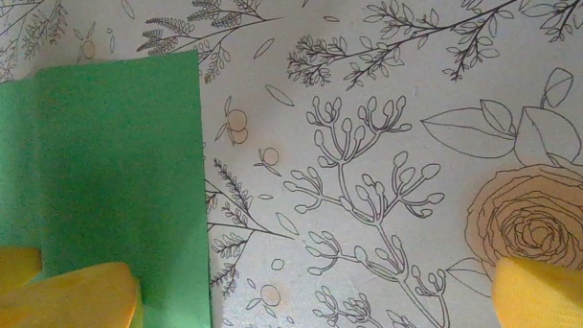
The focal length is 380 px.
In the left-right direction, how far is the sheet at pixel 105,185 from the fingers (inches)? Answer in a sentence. The arm's lateral step to align the jaws with the sheet at pixel 105,185 is 4.0 inches left.
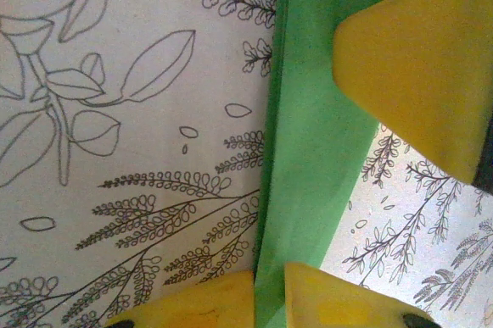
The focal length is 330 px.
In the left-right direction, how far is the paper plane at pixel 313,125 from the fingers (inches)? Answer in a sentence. The arm's lateral step to align the jaws with the paper plane at pixel 313,125 is 0.5 inches right.
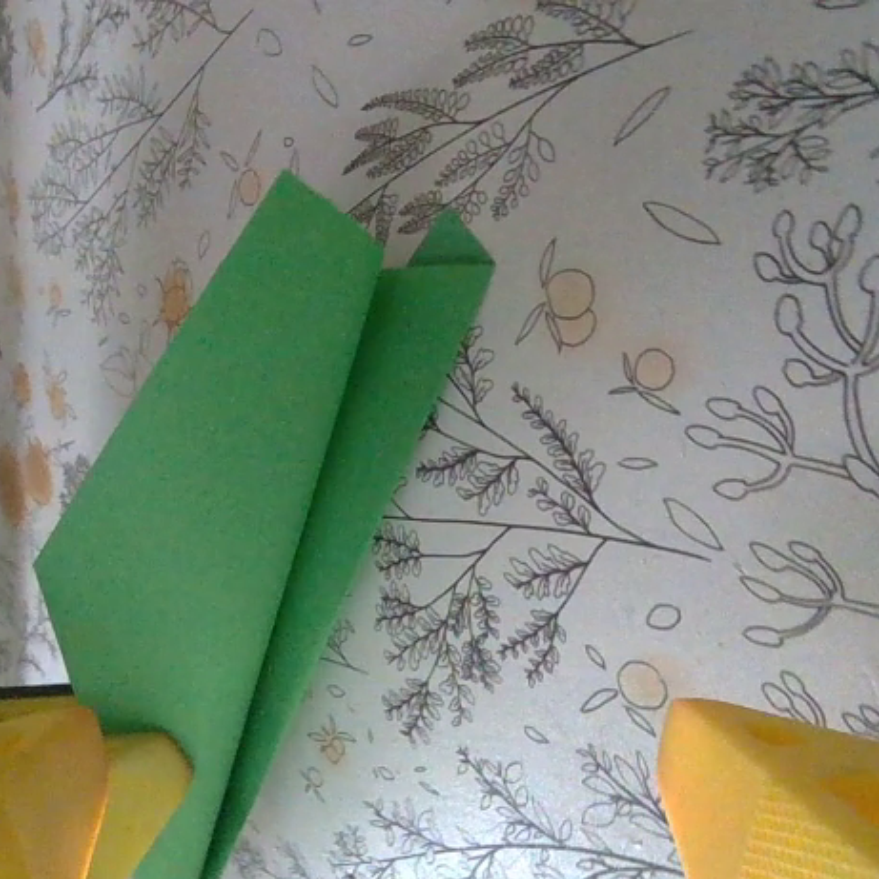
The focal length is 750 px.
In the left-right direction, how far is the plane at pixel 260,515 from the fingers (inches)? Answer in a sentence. The arm's lateral step to align the jaws with the plane at pixel 260,515 is 1.0 inches left.
